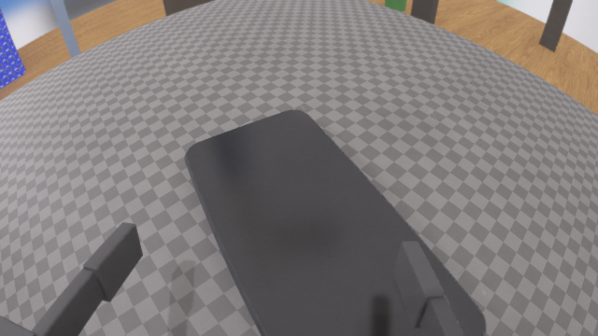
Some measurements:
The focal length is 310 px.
Does the gap between the lens and the surface at (x=92, y=214) exceed 300 mm?
Answer:
No.
Let me know the depth of the phone located at (x=309, y=233). Reply in plain English.
Answer:
The phone located at (x=309, y=233) appears at a camera distance of 121 mm.
Give me the range from the camera to the surface at (x=171, y=236). Reply in plain English.
Answer:
From where the picture was taken, the surface at (x=171, y=236) is about 129 mm away.
Find which of the surface at (x=479, y=286) and the surface at (x=121, y=155) lies farther from the camera. Reply in plain English.
Answer:
Ranking the surface at (x=479, y=286) and the surface at (x=121, y=155) by depth, the farther comes out as the surface at (x=121, y=155).
The surface at (x=57, y=140) is how far from the camera? Reply in plain English.
Answer:
In this image, the depth of the surface at (x=57, y=140) is roughly 179 mm.
Calculate the distance from the phone located at (x=309, y=233) to the surface at (x=434, y=80). Reply in plain English.
Answer:
From the phone located at (x=309, y=233) to the surface at (x=434, y=80) it is 169 mm.
Depth estimate for the surface at (x=434, y=80), please. Reply in plain English.
Answer:
In this image, the depth of the surface at (x=434, y=80) is roughly 218 mm.
